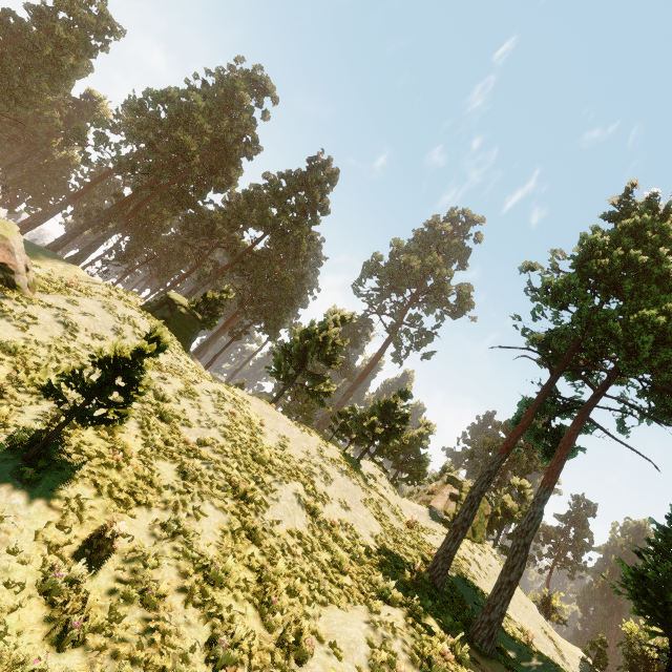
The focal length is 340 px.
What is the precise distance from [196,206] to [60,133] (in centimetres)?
4248

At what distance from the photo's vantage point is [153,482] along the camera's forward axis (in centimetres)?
866

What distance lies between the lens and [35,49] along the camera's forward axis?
45.3m

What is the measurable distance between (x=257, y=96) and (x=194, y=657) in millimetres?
63500

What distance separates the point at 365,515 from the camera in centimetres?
1545

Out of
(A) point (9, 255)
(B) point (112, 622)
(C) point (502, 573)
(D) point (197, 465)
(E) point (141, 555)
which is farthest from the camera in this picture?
(A) point (9, 255)

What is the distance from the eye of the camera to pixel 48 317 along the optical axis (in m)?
13.7

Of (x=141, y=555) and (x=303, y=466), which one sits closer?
(x=141, y=555)

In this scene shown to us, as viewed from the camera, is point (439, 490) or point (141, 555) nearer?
point (141, 555)

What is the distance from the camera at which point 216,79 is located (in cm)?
4622

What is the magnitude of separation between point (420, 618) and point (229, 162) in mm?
51374

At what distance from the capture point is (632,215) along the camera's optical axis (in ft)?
59.2

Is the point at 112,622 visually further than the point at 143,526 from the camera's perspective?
No

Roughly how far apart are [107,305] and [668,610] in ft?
85.6

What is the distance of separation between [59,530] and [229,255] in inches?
1875

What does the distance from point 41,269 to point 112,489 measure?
1267 inches

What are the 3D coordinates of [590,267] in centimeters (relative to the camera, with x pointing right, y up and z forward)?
(1229, 332, 1622)

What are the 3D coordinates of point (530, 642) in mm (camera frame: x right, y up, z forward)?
(9130, -14347, 15750)

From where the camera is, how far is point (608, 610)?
64.6m

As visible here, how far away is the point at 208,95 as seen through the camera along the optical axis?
46562mm

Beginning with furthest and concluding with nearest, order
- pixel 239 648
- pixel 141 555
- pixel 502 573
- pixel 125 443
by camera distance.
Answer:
pixel 502 573
pixel 125 443
pixel 141 555
pixel 239 648

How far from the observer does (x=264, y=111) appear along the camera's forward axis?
55.5m

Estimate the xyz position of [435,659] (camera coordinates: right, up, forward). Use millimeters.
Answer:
(2217, -7238, 7508)
